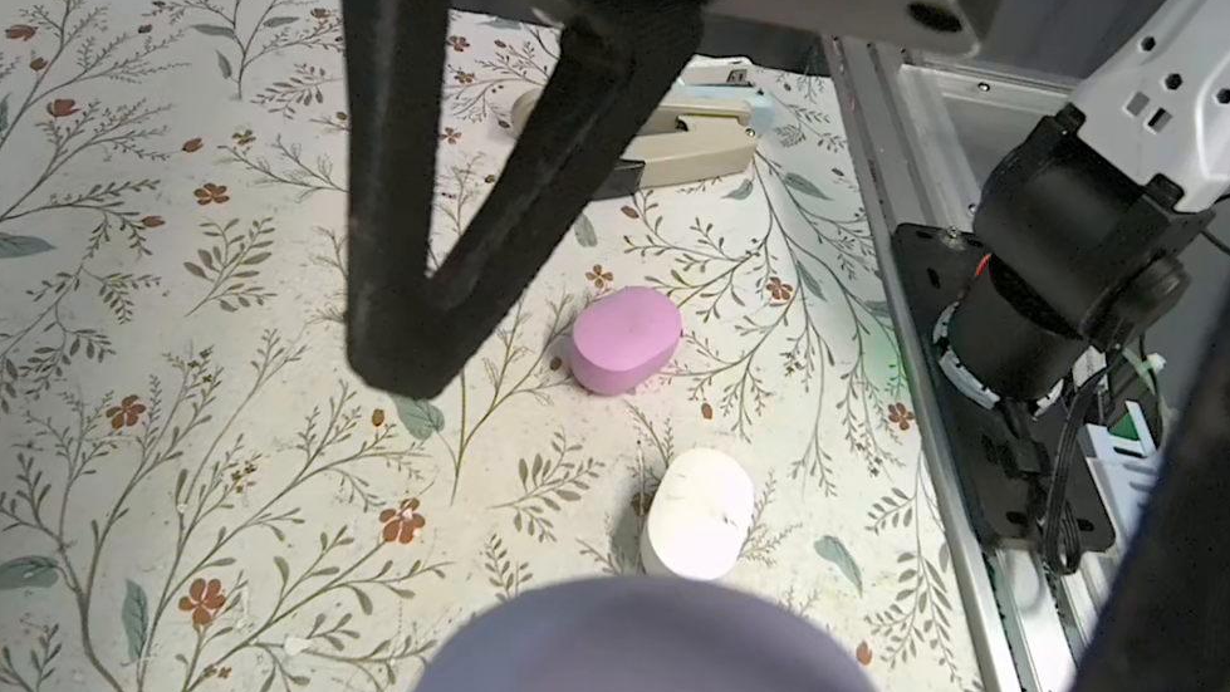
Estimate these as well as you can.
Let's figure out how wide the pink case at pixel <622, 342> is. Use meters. 0.061 m
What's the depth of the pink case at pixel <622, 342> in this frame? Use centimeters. 40.8 cm
